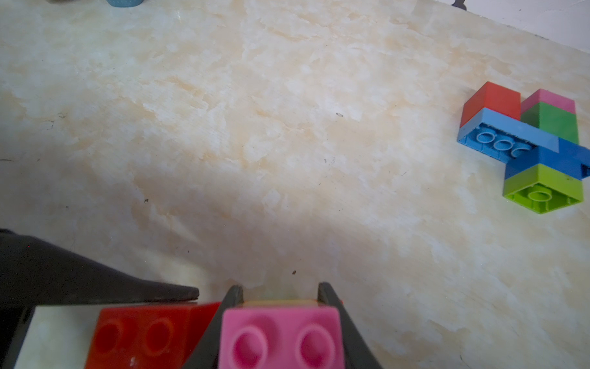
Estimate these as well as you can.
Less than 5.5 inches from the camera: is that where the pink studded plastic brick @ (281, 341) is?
Yes.

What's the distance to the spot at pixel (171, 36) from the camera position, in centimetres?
Looks like 27.3 centimetres.

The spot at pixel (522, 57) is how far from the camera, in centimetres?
Looks like 30.8 centimetres.

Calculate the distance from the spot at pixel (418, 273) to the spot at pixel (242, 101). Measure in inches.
Estimated: 8.9 inches.

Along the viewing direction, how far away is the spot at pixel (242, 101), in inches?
That's 9.4 inches.

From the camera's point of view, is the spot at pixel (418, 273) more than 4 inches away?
Yes.

